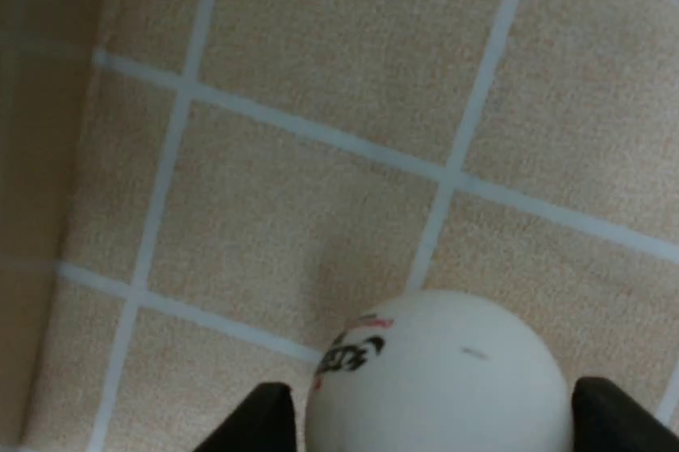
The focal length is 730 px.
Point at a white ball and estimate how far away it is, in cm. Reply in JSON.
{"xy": [440, 407], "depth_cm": 9.3}
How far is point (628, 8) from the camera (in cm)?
11.4
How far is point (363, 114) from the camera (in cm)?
12.2
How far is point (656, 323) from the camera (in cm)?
12.3
